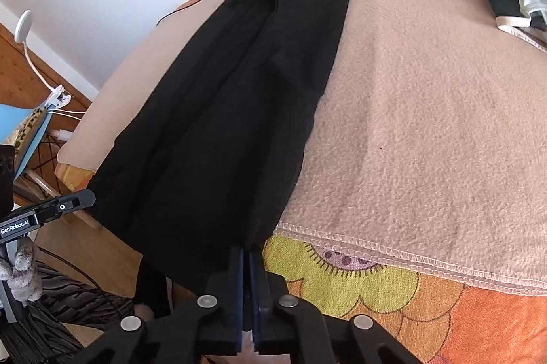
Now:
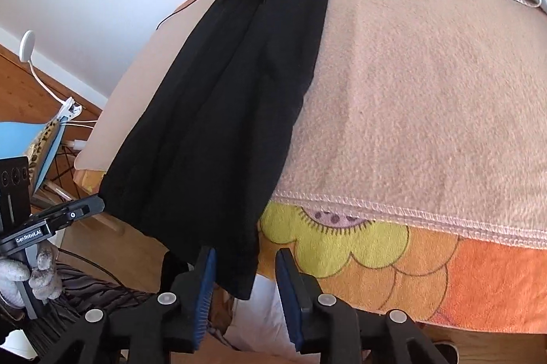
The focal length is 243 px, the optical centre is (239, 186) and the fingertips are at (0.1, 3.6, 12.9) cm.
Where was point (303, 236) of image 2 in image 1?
[311, 276]
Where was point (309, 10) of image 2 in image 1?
[326, 27]
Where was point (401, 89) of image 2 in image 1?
[421, 127]
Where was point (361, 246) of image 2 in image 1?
[370, 290]
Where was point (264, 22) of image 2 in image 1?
[277, 32]
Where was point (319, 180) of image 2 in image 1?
[332, 218]
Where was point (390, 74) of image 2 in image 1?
[411, 110]
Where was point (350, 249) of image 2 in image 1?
[360, 293]
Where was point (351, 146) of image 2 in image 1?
[368, 184]
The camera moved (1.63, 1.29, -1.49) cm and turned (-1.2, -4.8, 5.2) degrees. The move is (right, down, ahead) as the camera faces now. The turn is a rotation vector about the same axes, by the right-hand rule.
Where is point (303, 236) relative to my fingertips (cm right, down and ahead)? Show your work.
Same point in image 1: (311, 276)
Lens distortion: too large to triangulate
Depth ≈ 13.1 cm
Right of the camera ≈ 3.6 cm
Down from the camera ≈ 2.9 cm
From the fingertips = (right, down, depth) - fingertips = (3.6, 2.9, 13.1) - (0.1, 3.6, 12.9) = (3.5, -0.7, 0.2) cm
Between the fingers? maybe
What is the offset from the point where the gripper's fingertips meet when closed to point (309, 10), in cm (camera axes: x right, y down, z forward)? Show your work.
Same point in image 1: (326, 27)
Lens distortion: significant, but it mostly cancels in the depth
Corrected for the turn = (326, 27) rotated by (1.2, 4.8, -5.2) degrees = (335, 6)
Disparity in x = 335 - 309 = 26 px
Pixels from centre = 335 - 239 = 96 px
Depth = (focal length * move right - pixels from centre * move ahead) / disparity = (243 * 1.63 - 96 * (-1.49)) / 26 = (396.09 - (-143.04)) / 26 = 539.13 / 26 = 20.7 cm
Right of the camera ≈ 7.7 cm
Down from the camera ≈ -19.4 cm
From the fingertips = (right, down, depth) - fingertips = (7.7, -19.4, 20.7) - (0.1, 3.6, 12.9) = (7.6, -23.0, 7.8) cm
Between the fingers? no
